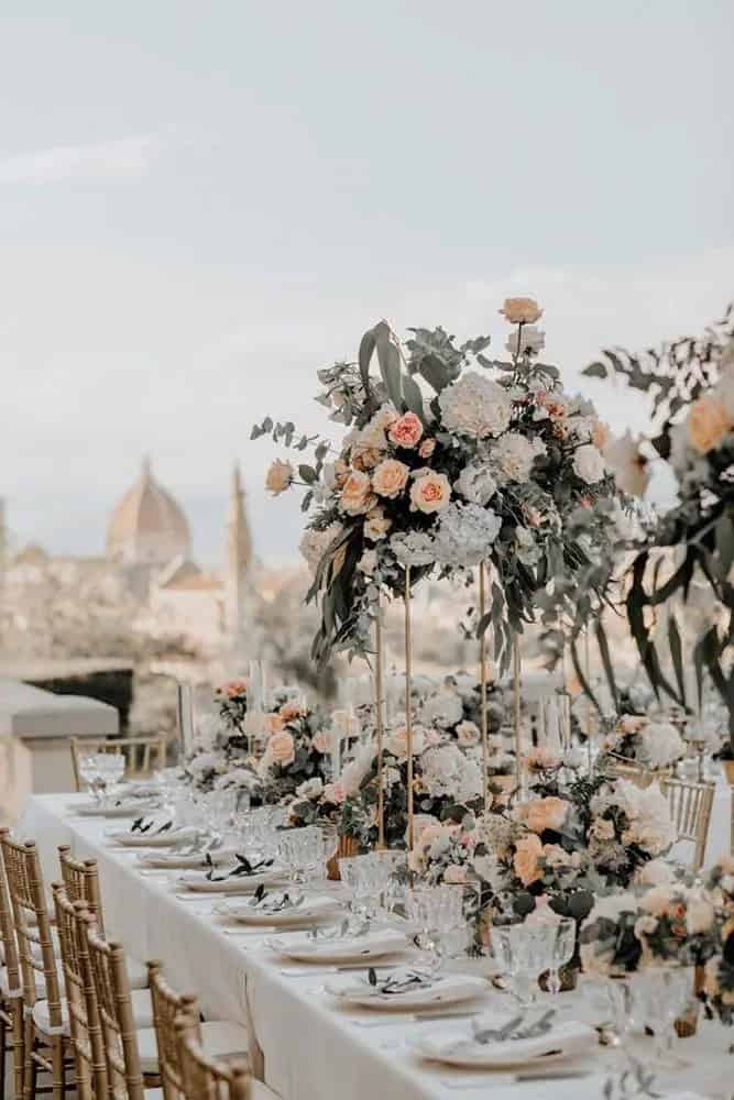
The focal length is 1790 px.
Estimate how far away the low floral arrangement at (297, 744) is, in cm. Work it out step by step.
Edges: (296, 697), (285, 800)
Physical span ≈ 26.5 cm
Span in pixels = √((296 - 285)² + (800 - 697)²) = 104 px
Distance from the camera = focal length × physical span / span in pixels = 1790 × 26.5 / 104 = 456.1 cm
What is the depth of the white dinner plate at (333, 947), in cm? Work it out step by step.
Edges: (274, 957), (411, 941)
Physical span ≈ 25.8 cm
Span in pixels = √((411 - 274)² + (957 - 941)²) = 138 px
Distance from the camera = focal length × physical span / span in pixels = 1790 × 25.8 / 138 = 334.7 cm
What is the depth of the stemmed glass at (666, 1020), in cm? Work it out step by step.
Edges: (670, 964), (668, 1064)
Physical span ≈ 13.1 cm
Span in pixels = √((670 - 668)² + (1064 - 964)²) = 100 px
Distance from the camera = focal length × physical span / span in pixels = 1790 × 13.1 / 100 = 234.5 cm
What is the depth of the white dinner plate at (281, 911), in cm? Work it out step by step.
Edges: (223, 908), (339, 912)
Physical span ≈ 24.3 cm
Span in pixels = √((339 - 223)² + (912 - 908)²) = 116 px
Distance from the camera = focal length × physical span / span in pixels = 1790 × 24.3 / 116 = 375.0 cm
